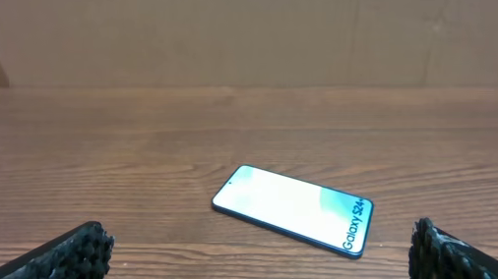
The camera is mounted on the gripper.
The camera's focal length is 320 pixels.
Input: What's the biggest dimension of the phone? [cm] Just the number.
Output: 15.6
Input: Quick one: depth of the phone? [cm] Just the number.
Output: 31.6
